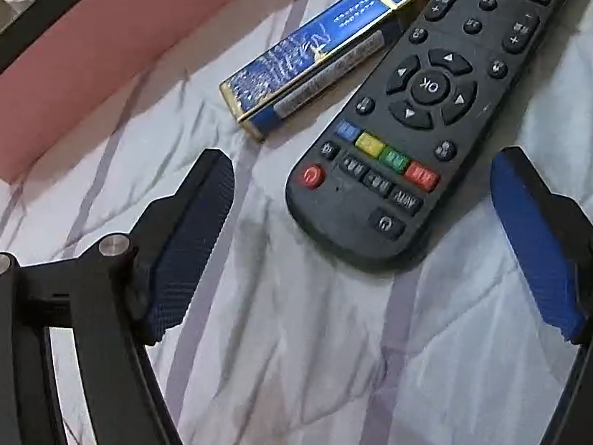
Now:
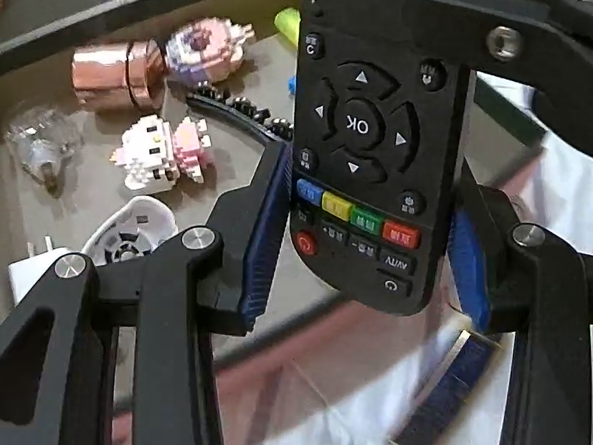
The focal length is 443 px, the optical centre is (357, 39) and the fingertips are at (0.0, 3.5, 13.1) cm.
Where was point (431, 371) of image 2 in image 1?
[299, 22]
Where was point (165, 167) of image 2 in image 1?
out of view
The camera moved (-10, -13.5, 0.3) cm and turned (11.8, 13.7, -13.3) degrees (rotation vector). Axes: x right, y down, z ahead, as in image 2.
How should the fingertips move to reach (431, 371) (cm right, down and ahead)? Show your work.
In image 1: (299, 22)
Lens distortion: too large to triangulate
Depth by eye ≈ 16.1 cm
Right of the camera ≈ 3.4 cm
Down from the camera ≈ 15.4 cm
From the fingertips = (right, down, depth) - fingertips = (3.4, 15.4, 16.1) - (0.0, 3.5, 13.1) = (3.4, 11.9, 3.0) cm
Between the fingers? no
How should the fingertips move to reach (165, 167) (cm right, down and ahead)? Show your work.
In image 1: out of view, so can't triangulate
Depth by eye ≈ 21.2 cm
Right of the camera ≈ -10.2 cm
Down from the camera ≈ 6.8 cm
From the fingertips = (right, down, depth) - fingertips = (-10.2, 6.8, 21.2) - (0.0, 3.5, 13.1) = (-10.2, 3.3, 8.1) cm
Between the fingers? no
